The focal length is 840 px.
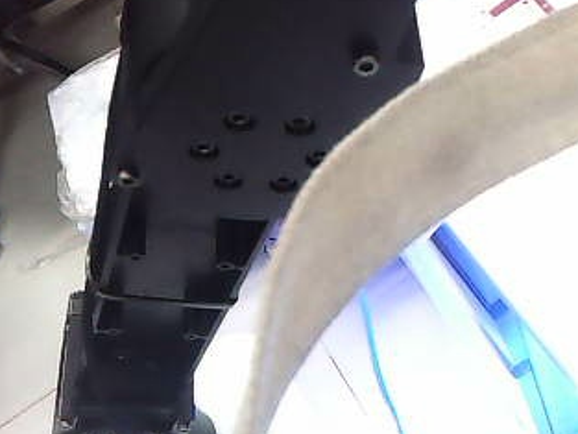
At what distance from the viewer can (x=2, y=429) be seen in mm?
1485

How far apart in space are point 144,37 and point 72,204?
1162 millimetres

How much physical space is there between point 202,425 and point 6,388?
1.143 m

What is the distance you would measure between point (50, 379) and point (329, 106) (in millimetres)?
1428

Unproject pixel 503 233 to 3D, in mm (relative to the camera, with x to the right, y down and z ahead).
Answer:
(131, 10, 510)

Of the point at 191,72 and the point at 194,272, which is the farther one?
the point at 194,272

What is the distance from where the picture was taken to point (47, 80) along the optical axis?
1.847 m

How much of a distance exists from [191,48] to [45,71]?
178.3cm

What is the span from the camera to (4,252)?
167.0 centimetres

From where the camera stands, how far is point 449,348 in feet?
4.051

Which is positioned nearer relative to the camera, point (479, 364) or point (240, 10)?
point (240, 10)

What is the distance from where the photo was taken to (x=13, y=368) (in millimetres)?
1536

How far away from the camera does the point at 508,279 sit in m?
0.496

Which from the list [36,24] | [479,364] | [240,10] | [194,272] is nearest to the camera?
[240,10]

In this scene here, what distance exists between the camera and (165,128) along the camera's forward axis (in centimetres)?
17.1

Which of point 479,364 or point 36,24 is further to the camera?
point 36,24

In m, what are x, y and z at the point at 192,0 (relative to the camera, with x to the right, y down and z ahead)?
(-0.018, -0.040, 0.157)

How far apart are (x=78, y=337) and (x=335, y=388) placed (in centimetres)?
93.4

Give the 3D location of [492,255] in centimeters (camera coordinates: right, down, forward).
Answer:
(12.4, 2.4, 50.6)

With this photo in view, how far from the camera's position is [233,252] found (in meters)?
0.242

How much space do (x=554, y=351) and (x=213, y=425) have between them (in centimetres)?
20.7

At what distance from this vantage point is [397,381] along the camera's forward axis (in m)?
1.243

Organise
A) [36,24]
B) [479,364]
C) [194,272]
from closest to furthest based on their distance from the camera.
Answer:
[194,272]
[479,364]
[36,24]
